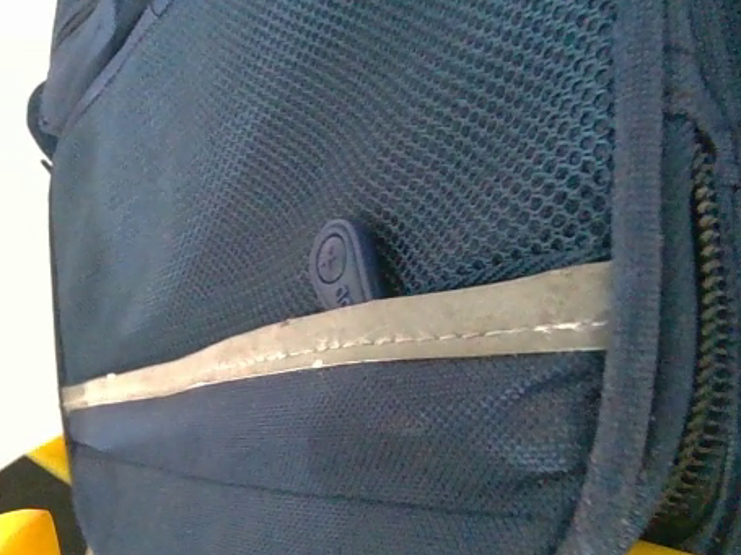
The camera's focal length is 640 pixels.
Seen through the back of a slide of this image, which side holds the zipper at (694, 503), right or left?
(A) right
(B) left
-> B
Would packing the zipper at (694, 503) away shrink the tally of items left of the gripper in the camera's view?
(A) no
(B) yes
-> A
